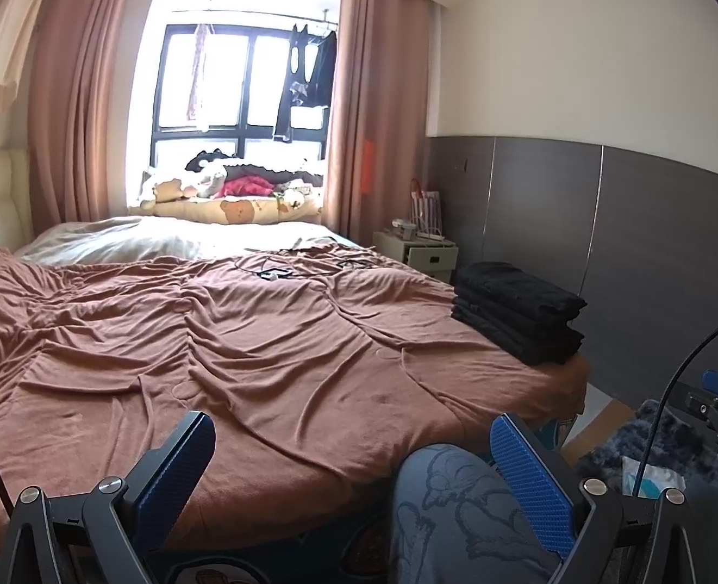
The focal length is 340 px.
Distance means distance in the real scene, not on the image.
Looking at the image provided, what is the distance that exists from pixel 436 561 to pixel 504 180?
188.8 cm

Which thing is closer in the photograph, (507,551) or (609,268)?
(507,551)

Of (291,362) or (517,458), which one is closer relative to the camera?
(517,458)

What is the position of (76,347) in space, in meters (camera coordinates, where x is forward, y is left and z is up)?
(0.525, 0.605, -0.107)

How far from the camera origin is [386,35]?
5.755 ft

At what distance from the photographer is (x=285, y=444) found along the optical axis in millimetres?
382

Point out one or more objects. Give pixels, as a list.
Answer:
- window (224,79)

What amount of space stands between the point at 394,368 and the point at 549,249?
52.25 inches

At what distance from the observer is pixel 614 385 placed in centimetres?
117.6

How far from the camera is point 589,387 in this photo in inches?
50.68

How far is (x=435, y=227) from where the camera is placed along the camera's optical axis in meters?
2.166

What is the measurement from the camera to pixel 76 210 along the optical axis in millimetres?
1216

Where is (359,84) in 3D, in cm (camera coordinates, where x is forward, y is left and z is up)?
(178.0, -1.3, 127.5)

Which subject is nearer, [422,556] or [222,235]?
[422,556]

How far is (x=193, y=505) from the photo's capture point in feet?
0.891

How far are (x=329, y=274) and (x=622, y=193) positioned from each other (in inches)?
51.79

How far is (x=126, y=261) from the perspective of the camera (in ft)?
3.319

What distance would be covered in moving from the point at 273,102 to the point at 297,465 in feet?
8.499
